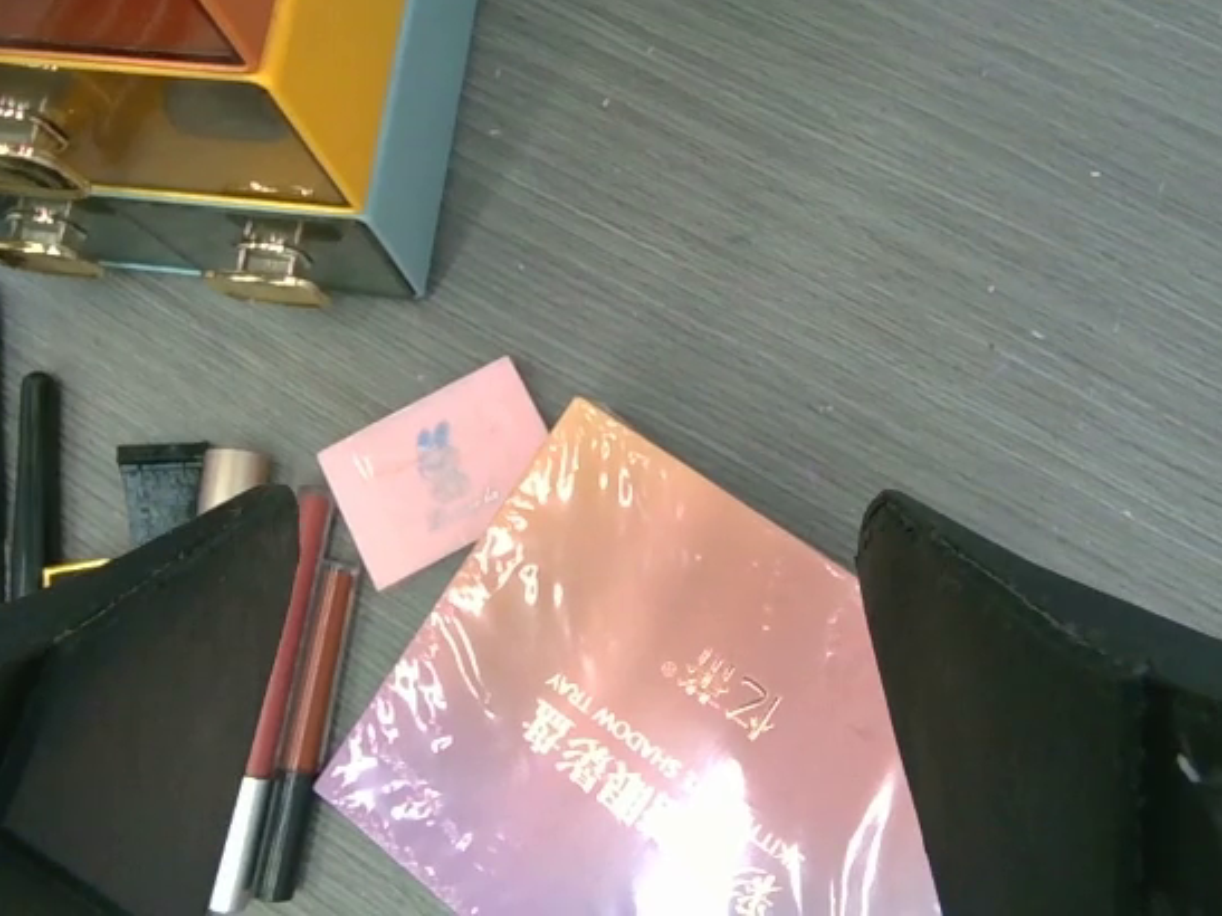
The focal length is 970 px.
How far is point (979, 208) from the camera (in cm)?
33.7
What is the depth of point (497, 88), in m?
0.362
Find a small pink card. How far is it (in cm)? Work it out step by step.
Location: (425, 470)
Edge pixels: (347, 523), (541, 421)
Size in pixels = sqrt((541 - 347)^2 + (523 - 421)^2) = 219 px
Real size ≈ 7.2 cm
Depth = focal length * real size / size in pixels = 970 * 7.2 / 219 = 31.9 cm
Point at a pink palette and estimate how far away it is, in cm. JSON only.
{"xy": [617, 754], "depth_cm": 28.1}
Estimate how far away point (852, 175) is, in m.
0.343
